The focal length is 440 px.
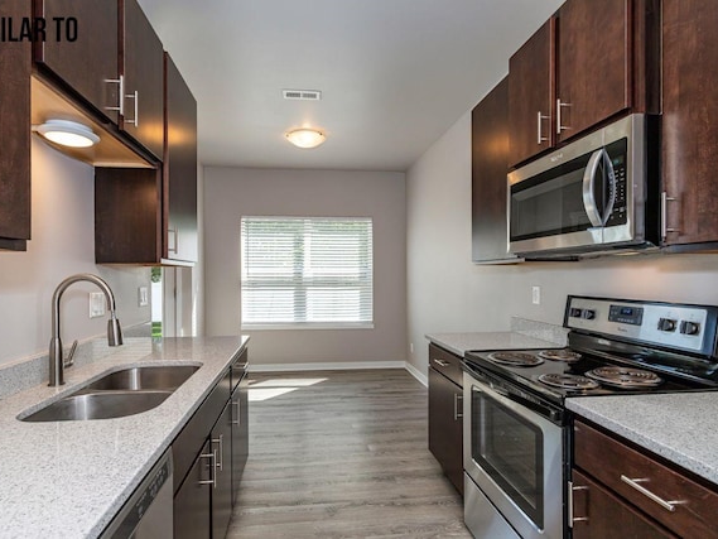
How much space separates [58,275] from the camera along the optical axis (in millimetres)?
1812

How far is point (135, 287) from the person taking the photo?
2.66 m

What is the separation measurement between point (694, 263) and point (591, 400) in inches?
29.6

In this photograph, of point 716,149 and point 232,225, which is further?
point 232,225

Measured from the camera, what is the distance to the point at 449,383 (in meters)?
2.49

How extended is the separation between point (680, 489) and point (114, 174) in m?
2.42

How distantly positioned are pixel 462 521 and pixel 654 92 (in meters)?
2.11

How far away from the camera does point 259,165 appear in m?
5.44

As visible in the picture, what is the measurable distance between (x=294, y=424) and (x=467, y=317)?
5.75ft

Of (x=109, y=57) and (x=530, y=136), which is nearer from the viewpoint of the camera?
(x=109, y=57)

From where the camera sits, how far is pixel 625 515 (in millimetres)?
1182

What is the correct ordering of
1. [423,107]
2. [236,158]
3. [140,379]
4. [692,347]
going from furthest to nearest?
[236,158]
[423,107]
[140,379]
[692,347]

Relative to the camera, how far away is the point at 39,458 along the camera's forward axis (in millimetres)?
964

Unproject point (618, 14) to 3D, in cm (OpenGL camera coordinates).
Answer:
(88, 86, -151)

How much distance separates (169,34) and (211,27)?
0.87ft

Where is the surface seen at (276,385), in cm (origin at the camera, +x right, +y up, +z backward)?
(-92, -130, -489)

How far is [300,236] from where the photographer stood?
18.7 ft

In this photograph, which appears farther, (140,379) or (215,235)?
(215,235)

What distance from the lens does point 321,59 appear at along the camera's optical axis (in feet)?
9.10

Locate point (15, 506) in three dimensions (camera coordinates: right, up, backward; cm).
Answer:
(-61, -42, -76)

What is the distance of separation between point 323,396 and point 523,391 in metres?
3.10

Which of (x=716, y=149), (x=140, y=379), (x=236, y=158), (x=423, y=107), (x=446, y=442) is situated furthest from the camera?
(x=236, y=158)

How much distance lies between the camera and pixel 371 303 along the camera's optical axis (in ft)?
19.3
